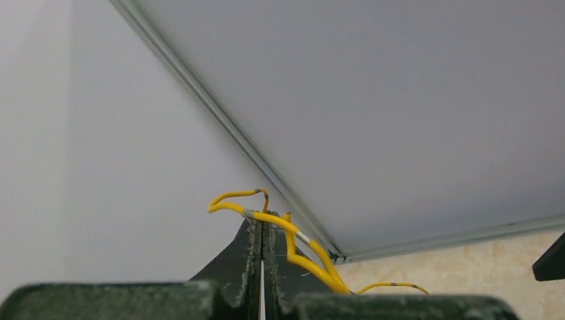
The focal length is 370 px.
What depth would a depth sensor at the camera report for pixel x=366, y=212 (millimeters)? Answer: approximately 883 millimetres
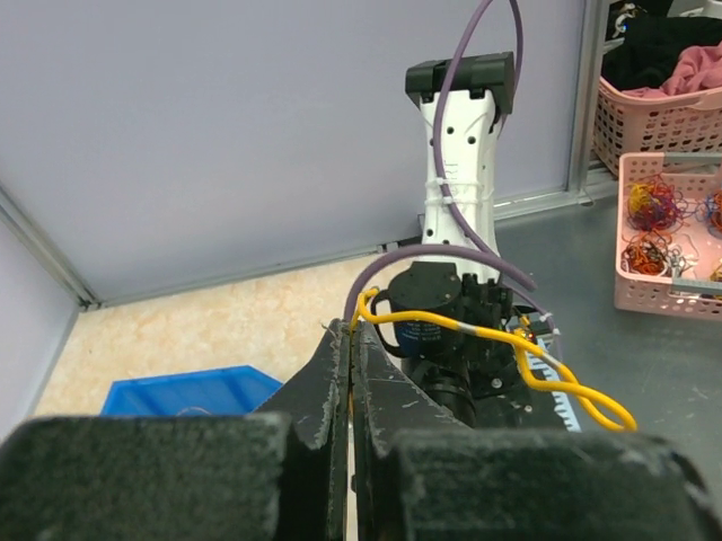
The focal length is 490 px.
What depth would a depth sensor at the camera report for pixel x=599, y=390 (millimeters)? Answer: approximately 637 millimetres
